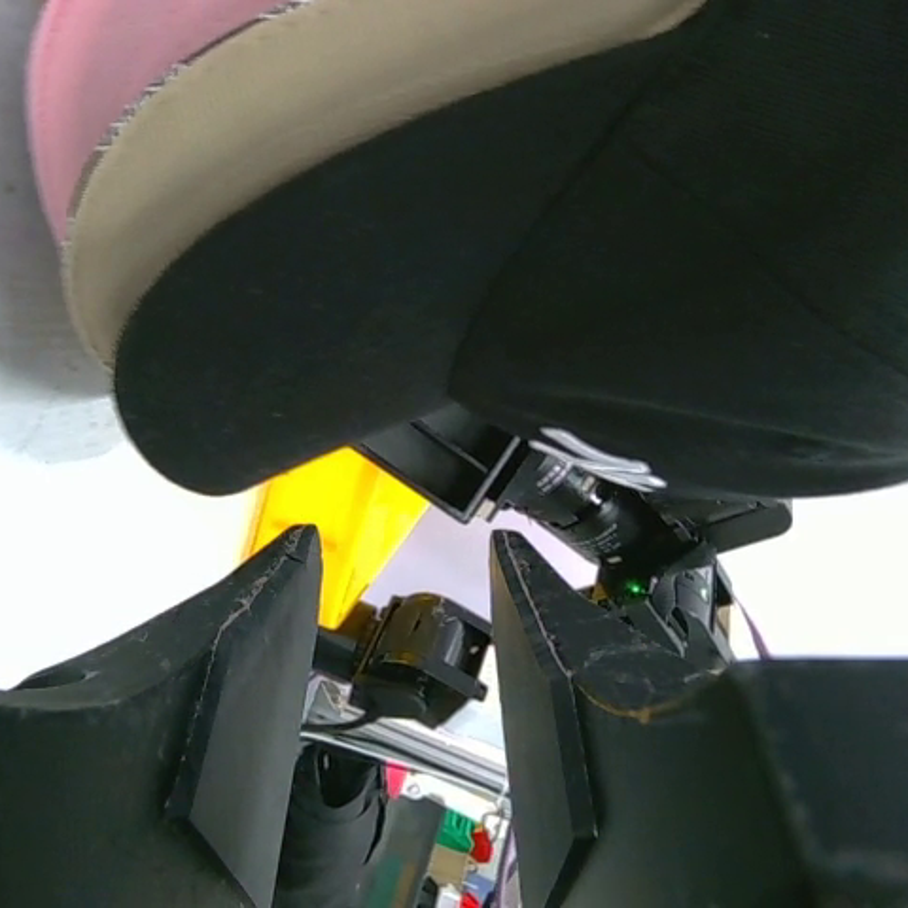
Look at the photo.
jaw tip to the pink fabric cap at x=101, y=52 distance (centimeters): 10.4
